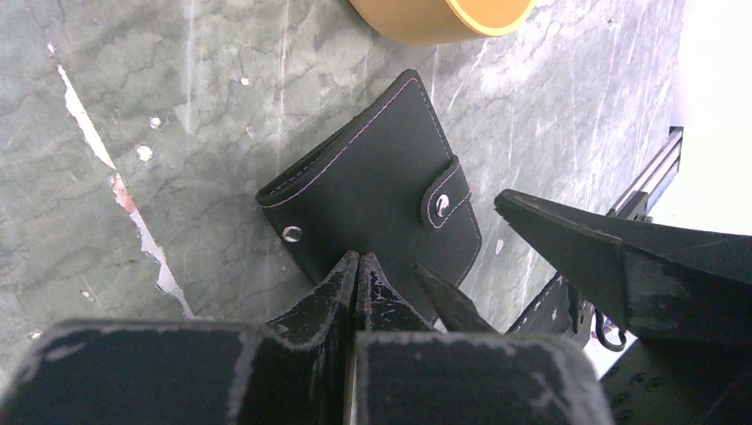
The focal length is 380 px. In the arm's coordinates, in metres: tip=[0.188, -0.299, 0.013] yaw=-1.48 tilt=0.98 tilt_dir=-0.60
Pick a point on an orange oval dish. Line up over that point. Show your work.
Orange oval dish: at (421, 22)
Where the gripper would land: (343, 254)
Gap right in the picture ≈ 0.007 m
Gap up in the picture ≈ 0.084 m
Picture right, in the arm's axes = (cos(yaw), sin(yaw)) = (cos(-1.48), sin(-1.48)) = (0.091, -0.996)
Picture up, in the arm's axes = (-sin(yaw), cos(yaw)) = (0.996, 0.091)
Move = gap right · picture right + gap up · picture up = 0.007 · (0.091, -0.996) + 0.084 · (0.996, 0.091) = (0.084, 0.001) m
Goal = tip + move = (0.188, -0.299) + (0.084, 0.001) = (0.272, -0.298) m
Distance to move = √(0.084² + 0.001²) = 0.084 m
Lined up before the move (within 0.02 m)? 0.084 ≥ 0.02, so no
